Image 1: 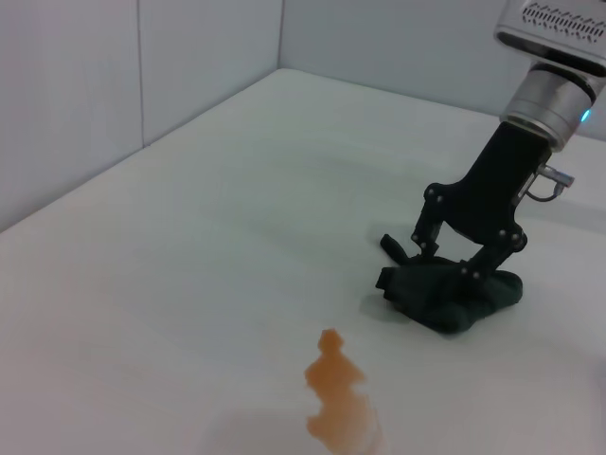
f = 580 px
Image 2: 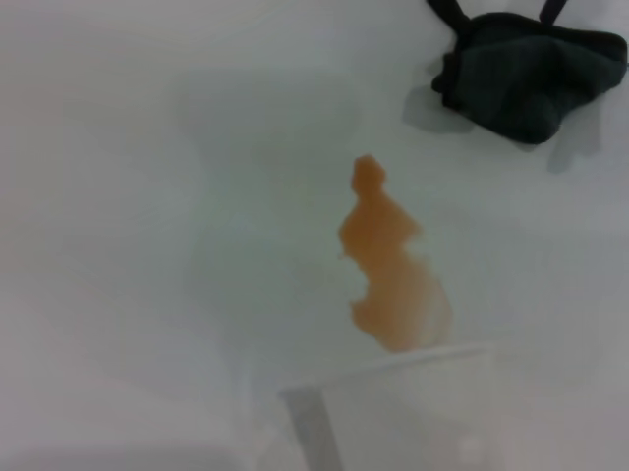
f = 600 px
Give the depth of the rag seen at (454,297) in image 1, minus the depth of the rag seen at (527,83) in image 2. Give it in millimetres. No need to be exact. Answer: 140
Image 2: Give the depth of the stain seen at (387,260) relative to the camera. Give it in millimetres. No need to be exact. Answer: 305
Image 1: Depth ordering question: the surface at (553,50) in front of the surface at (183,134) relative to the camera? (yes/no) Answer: Yes.
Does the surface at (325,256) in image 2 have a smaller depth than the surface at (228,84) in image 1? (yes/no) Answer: Yes.
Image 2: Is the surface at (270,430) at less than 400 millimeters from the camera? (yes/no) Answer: Yes.
